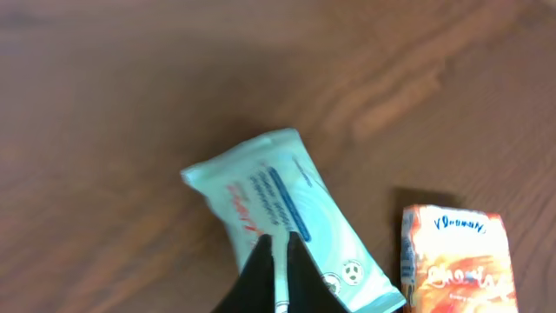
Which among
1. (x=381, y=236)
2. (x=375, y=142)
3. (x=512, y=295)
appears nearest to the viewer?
(x=512, y=295)

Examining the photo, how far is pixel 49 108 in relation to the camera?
22.0 centimetres

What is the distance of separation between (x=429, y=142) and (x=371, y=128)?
0.047 meters

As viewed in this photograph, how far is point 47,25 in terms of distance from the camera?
25.3 centimetres

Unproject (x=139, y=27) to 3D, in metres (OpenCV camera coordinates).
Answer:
(-0.125, -0.117, 0.257)

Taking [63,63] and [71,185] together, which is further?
[63,63]

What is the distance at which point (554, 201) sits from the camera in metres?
0.208

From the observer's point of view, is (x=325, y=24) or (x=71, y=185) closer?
(x=71, y=185)

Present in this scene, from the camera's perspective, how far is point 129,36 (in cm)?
25.2

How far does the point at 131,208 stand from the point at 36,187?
7.0 cm

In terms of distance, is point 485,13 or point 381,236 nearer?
point 381,236

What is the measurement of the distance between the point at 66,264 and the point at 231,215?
113 mm

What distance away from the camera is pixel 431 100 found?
0.239 metres

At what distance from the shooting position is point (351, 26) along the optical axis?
0.268 meters

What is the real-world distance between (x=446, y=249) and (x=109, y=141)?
0.240 meters

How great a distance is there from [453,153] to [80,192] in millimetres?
279

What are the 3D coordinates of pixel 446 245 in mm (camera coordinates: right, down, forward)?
(100, 53, 164)

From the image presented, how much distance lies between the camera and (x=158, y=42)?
9.87 inches

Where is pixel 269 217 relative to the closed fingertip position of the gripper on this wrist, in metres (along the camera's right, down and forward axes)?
(-0.003, 0.002, 0.070)

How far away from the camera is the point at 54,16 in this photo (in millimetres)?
257

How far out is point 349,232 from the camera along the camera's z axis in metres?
0.170

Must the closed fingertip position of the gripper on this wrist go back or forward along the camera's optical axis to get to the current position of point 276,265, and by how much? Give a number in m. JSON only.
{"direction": "forward", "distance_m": 0.061}

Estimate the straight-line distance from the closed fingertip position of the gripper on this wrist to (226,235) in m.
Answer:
0.101

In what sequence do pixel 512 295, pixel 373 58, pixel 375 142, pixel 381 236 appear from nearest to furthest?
pixel 512 295 < pixel 381 236 < pixel 375 142 < pixel 373 58

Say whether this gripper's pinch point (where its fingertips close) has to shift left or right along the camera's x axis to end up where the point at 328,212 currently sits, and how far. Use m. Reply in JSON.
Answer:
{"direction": "right", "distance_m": 0.033}

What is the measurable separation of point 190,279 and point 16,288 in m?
0.105

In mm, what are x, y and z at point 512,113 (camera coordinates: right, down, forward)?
(201, -35, 237)
